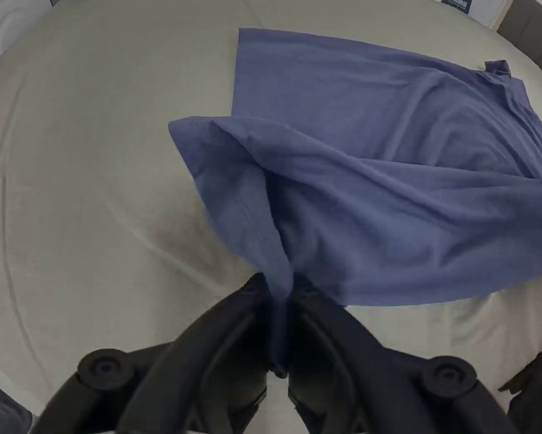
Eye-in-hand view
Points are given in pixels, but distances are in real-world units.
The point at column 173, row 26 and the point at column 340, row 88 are 28 centimeters apart.
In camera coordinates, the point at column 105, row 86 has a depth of 21 centimeters.
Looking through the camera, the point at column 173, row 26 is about 26 centimeters away.
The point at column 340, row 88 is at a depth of 21 centimeters.
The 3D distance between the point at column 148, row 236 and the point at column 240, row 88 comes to 16 centimeters.
